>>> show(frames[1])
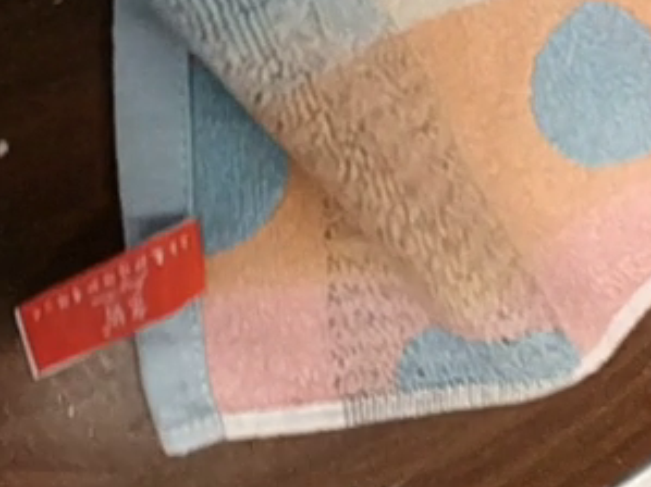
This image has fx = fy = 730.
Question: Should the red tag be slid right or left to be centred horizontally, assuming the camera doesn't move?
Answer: right

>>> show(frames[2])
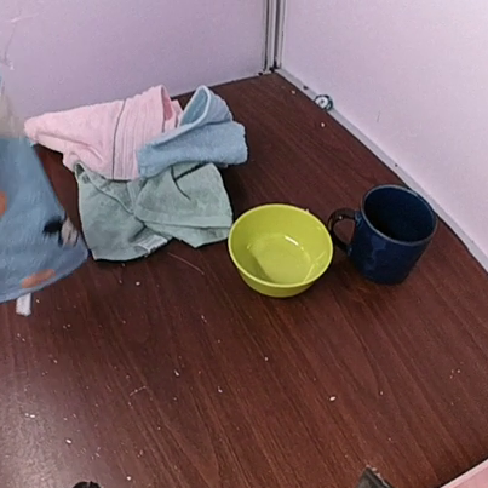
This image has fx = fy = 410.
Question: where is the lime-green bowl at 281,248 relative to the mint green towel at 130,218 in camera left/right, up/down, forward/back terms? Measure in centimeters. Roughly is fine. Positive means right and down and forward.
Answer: (19, 4, -2)

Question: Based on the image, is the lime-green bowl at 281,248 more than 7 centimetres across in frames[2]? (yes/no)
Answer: yes

